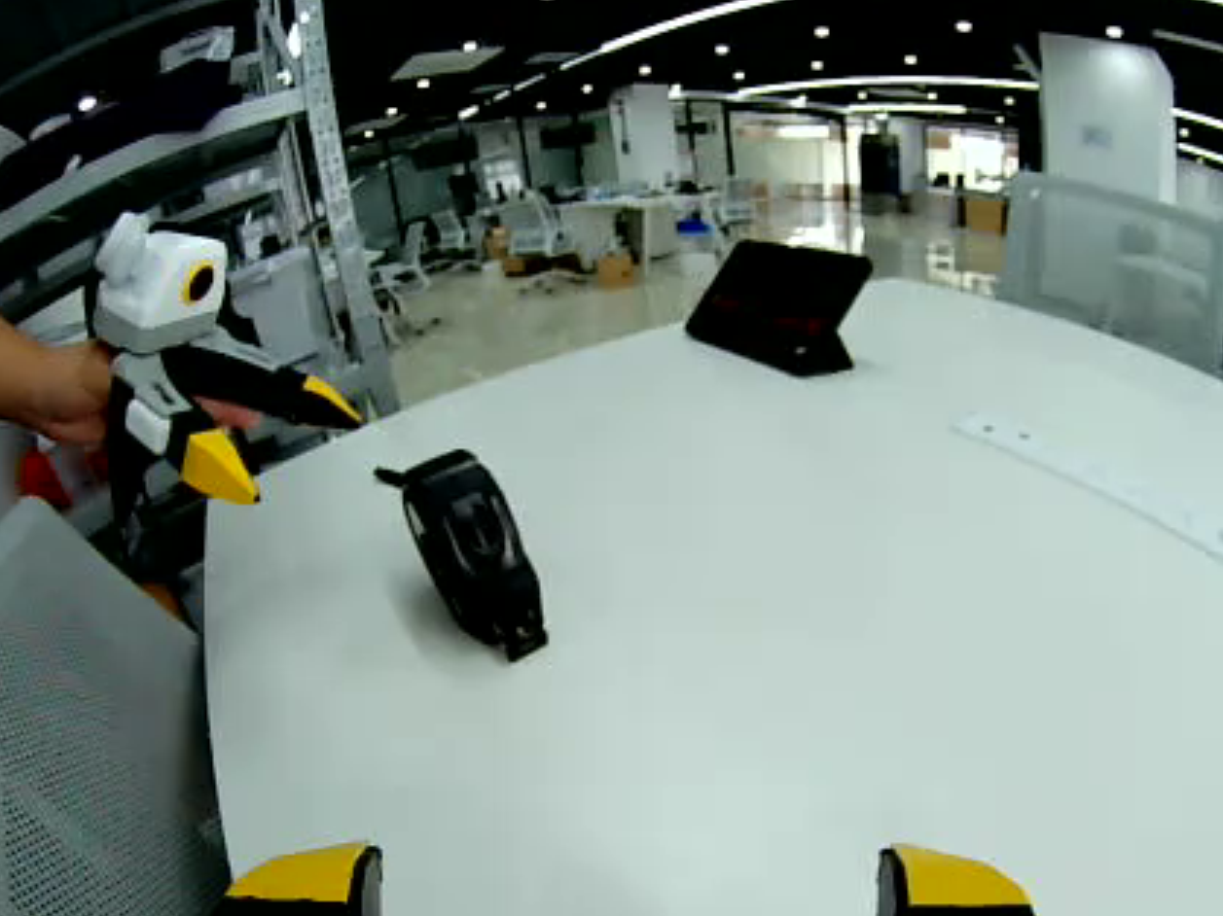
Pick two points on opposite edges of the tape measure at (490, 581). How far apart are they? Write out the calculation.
True span ≈ 11.2 cm
Edge pixels: (426, 461), (530, 654)
Span in pixels = sqrt((530 - 426)^2 + (654 - 461)^2) = 219 px
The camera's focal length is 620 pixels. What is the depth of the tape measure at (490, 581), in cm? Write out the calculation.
Distance = focal length * true span / span in pixels = 620 * 11.2 / 219 = 31.7 cm
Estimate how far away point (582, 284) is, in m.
4.086
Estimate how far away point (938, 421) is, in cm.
47.0
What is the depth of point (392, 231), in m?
4.951
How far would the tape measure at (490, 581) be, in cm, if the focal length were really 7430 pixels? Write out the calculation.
Distance = focal length * true span / span in pixels = 7430 * 11.2 / 219 = 380.0 cm
